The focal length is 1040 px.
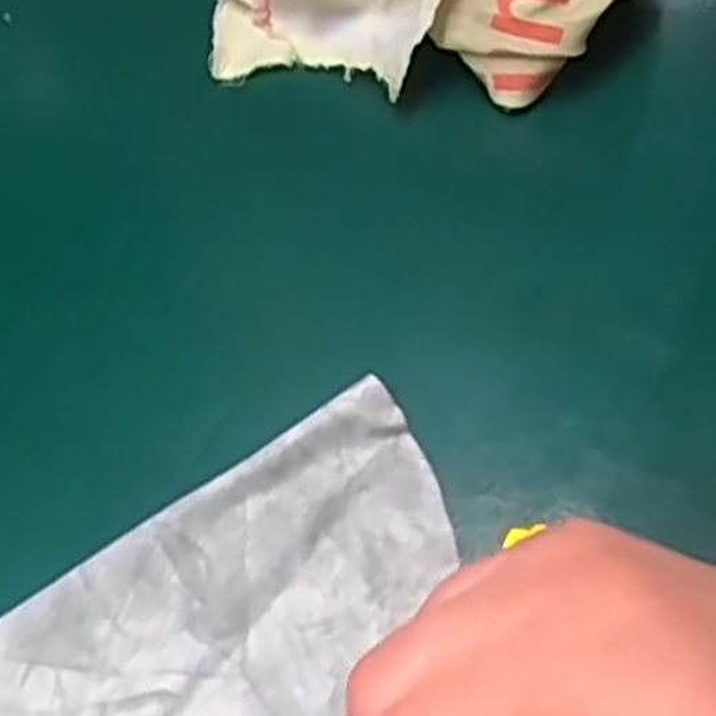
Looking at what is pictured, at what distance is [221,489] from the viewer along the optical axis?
0.282m

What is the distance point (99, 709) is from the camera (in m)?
0.260

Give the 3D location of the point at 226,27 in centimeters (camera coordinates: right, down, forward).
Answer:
(-5.3, -13.3, 41.2)

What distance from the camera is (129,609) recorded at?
0.272 m

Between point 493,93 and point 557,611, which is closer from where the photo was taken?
point 557,611

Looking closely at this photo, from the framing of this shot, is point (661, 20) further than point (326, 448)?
Yes

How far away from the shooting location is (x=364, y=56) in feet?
1.246

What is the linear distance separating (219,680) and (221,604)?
0.018 m

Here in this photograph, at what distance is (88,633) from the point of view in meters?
0.270

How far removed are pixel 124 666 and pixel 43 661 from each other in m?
0.020

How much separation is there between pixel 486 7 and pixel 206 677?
235 millimetres

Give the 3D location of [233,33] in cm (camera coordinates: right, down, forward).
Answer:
(-5.0, -13.1, 41.5)

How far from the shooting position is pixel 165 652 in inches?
10.35

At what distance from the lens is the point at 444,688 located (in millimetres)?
172

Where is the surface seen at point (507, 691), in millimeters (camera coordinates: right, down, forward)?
(24, 52, 168)

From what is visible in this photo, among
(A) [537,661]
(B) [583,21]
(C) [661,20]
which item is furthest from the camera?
(C) [661,20]

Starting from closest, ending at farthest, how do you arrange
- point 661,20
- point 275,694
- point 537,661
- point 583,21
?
1. point 537,661
2. point 275,694
3. point 583,21
4. point 661,20

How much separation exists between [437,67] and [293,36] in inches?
2.46

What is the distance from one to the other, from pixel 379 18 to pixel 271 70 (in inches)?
1.86

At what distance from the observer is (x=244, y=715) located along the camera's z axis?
10.01 inches

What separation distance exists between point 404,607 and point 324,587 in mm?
21

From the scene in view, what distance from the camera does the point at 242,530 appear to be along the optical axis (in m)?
0.281

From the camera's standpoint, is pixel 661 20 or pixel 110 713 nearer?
pixel 110 713
